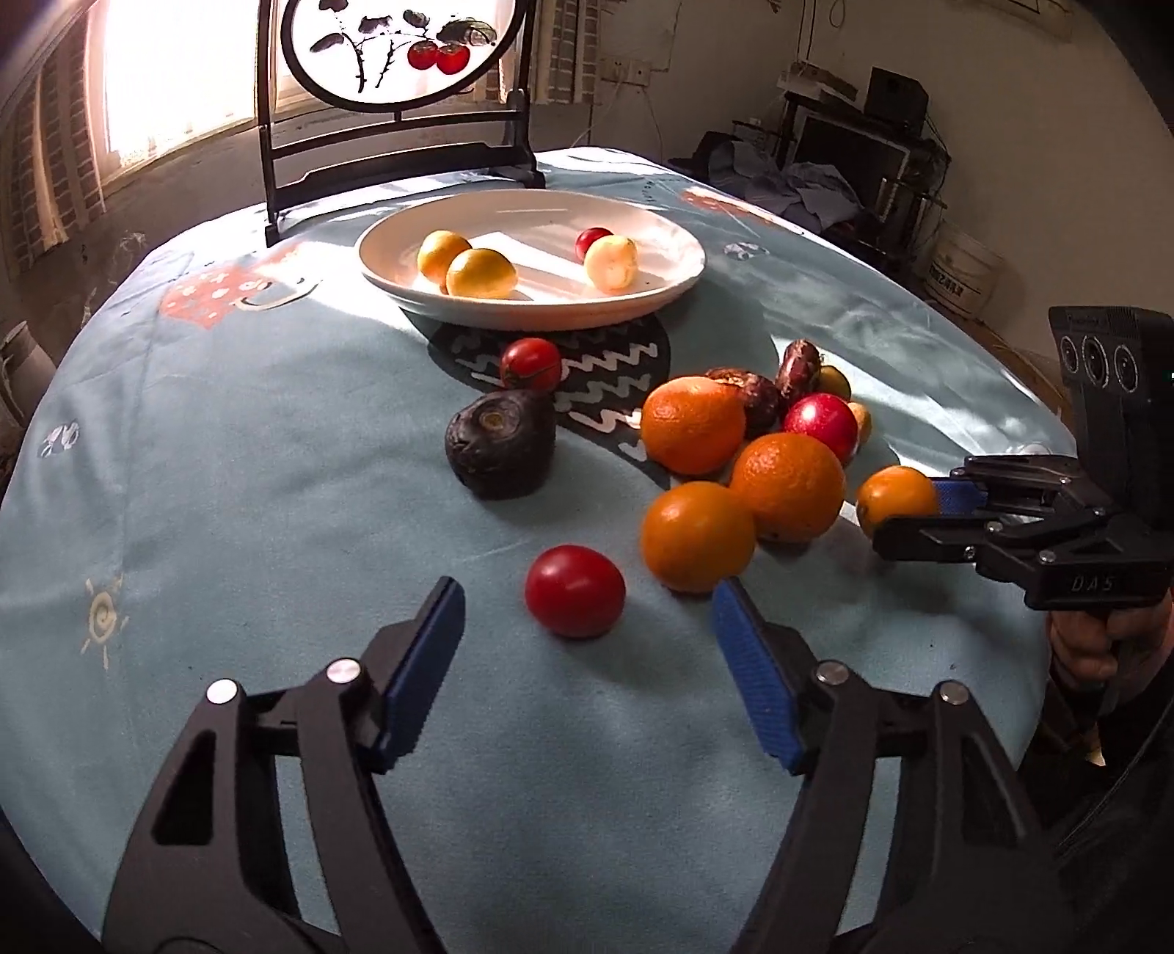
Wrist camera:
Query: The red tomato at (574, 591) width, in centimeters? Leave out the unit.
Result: 3.0
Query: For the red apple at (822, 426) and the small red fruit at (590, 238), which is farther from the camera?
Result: small red fruit
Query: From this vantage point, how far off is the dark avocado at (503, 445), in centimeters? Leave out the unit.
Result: 16.5
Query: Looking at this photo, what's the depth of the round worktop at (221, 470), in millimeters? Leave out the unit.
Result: 161
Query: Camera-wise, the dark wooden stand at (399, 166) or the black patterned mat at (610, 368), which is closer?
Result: black patterned mat
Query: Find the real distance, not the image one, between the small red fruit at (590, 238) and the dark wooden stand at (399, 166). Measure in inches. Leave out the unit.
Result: 14.1
